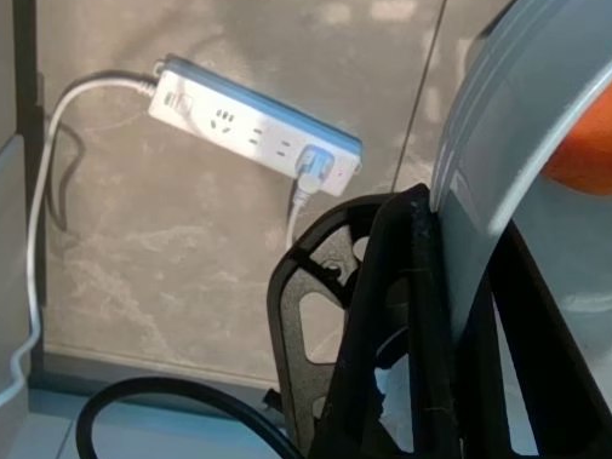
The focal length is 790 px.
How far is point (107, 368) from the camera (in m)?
1.002
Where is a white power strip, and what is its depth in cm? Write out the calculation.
Pixel: (256, 126)
Endpoints: (157, 83), (356, 169)
Span in pixels = sqrt((356 - 157)**2 + (169 - 83)**2) = 217 px
Real span ~ 20.9 cm
Distance from the camera = focal length * real span / span in pixels = 790 * 20.9 / 217 = 76.1 cm
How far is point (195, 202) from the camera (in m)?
0.852
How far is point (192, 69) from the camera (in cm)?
75.6
